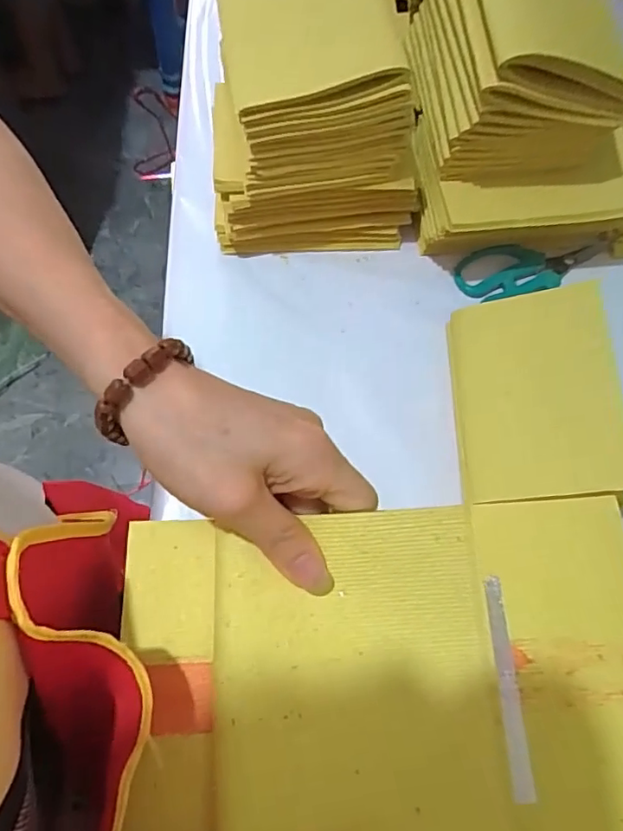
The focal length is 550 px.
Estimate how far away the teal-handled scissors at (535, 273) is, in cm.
49.4
